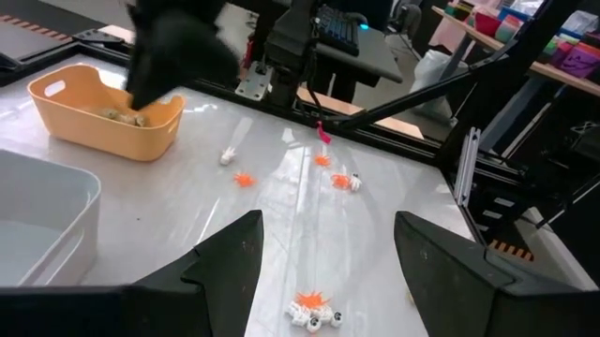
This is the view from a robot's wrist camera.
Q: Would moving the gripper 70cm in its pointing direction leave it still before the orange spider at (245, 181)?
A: No.
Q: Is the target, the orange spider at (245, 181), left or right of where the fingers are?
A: Left.
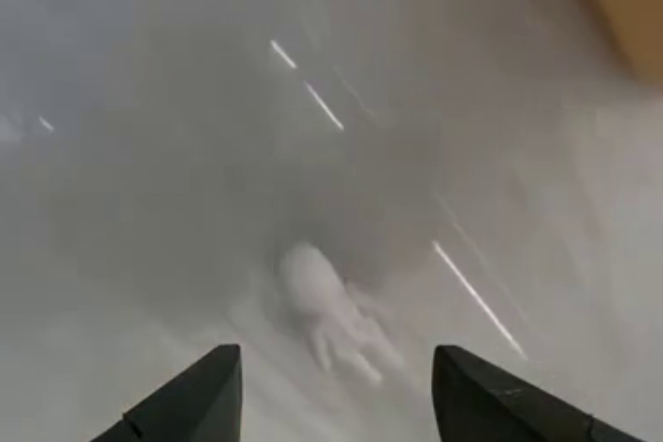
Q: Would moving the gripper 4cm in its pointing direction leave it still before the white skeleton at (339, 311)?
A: No.
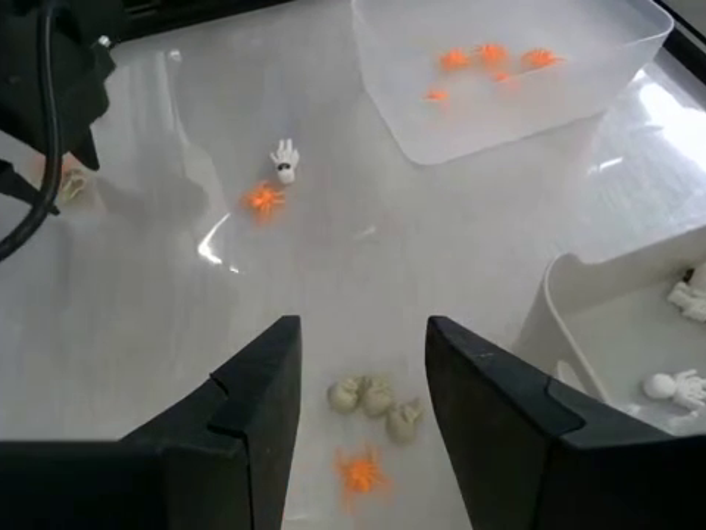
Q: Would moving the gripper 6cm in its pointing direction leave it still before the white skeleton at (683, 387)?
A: Yes.
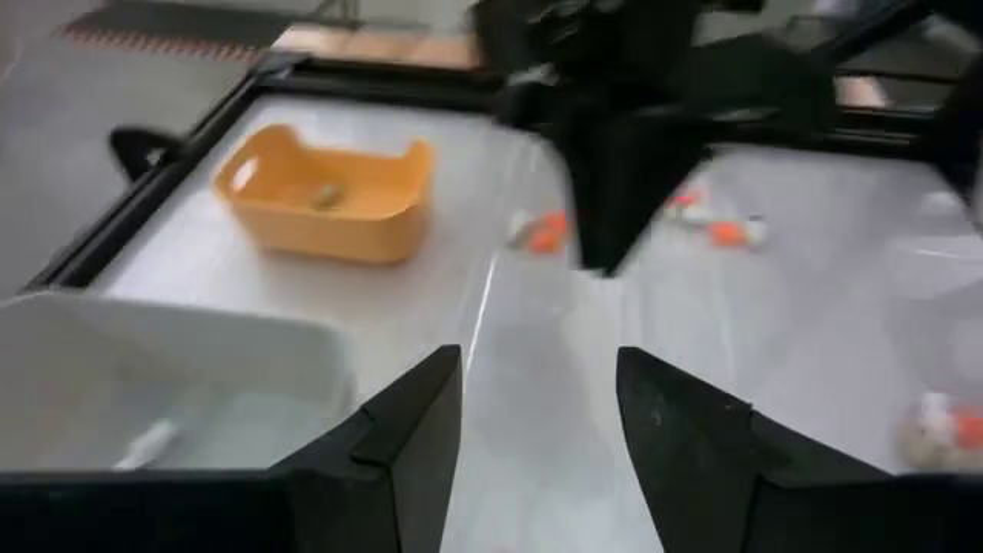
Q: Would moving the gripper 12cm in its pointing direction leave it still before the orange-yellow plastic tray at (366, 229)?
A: Yes.
